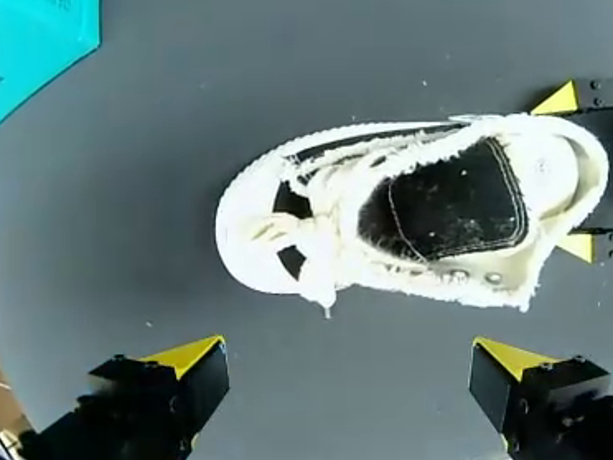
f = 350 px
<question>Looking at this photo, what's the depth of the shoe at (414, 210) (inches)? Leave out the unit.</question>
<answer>6.4</answer>
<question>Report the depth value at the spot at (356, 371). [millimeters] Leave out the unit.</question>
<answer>259</answer>
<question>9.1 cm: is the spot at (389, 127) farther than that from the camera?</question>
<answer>yes</answer>
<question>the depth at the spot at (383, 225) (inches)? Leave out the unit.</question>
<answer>6.5</answer>
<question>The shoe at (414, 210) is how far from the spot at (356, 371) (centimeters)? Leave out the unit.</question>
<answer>15.7</answer>
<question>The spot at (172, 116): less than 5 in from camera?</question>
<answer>no</answer>
